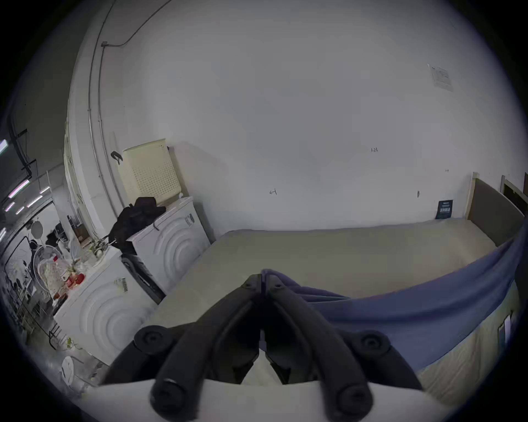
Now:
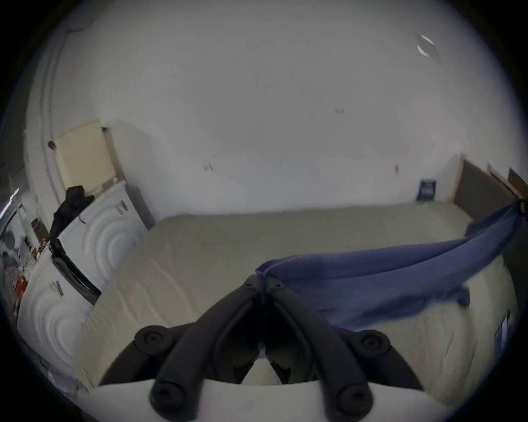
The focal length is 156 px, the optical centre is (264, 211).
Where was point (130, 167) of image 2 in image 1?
[196, 185]
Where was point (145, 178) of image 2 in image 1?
[210, 196]
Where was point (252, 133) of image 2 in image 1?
[312, 168]
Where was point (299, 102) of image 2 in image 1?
[346, 146]
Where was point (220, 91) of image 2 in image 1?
[287, 133]
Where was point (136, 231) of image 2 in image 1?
[200, 242]
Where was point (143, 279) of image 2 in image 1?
[222, 279]
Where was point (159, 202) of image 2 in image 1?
[222, 217]
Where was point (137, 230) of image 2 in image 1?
[201, 241]
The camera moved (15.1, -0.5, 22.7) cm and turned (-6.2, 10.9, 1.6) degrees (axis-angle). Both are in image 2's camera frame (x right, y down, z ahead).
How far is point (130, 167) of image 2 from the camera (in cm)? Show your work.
Match in image 1: (196, 185)
Lens distortion: too large to triangulate
Depth ~ 78.0 cm
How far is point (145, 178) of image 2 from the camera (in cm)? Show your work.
Match in image 1: (210, 196)
Lens distortion: too large to triangulate
Depth ~ 81.6 cm
